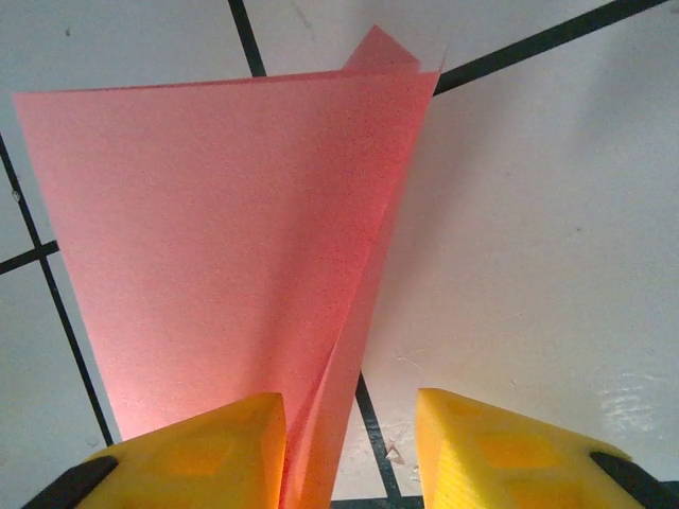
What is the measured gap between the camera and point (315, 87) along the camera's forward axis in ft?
0.331

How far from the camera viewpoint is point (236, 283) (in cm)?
11.7

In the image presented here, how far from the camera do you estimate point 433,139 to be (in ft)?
0.313

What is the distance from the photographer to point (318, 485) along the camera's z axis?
0.393 feet

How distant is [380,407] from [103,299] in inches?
3.76

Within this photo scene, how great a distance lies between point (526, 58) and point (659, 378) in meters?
0.073

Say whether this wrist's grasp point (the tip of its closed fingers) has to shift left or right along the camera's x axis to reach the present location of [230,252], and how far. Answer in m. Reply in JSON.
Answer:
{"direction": "left", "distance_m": 0.032}

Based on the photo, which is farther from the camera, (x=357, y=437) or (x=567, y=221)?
(x=357, y=437)

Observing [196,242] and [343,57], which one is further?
[196,242]

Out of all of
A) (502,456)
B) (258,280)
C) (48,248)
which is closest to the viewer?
(502,456)

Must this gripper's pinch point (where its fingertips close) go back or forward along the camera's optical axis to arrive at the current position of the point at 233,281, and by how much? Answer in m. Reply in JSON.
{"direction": "forward", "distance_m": 0.024}

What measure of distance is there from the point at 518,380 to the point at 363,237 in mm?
50

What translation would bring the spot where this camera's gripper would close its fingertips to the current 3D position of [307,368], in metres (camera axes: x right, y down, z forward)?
(-0.011, -0.005, 0.021)

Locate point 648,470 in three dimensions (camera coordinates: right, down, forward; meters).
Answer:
(0.069, 0.047, 0.092)

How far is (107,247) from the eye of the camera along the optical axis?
0.432 ft

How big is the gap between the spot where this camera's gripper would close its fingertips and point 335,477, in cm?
3.8

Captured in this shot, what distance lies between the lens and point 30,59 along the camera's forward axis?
13.1cm

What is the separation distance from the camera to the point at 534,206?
91 millimetres

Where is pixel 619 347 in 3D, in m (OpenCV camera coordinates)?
(0.061, 0.019, 0.090)

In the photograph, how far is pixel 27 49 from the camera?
0.428 feet

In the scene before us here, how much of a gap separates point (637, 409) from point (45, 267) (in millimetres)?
178

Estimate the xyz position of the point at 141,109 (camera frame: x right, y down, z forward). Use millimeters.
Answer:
(-57, -43, 119)

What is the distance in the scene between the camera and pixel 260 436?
71mm

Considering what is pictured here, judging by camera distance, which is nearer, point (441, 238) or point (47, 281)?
point (441, 238)

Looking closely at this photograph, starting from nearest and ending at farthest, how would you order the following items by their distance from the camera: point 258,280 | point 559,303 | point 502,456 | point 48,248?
point 502,456 → point 559,303 → point 258,280 → point 48,248

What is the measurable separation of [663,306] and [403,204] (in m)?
0.059

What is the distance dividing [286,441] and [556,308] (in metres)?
0.080
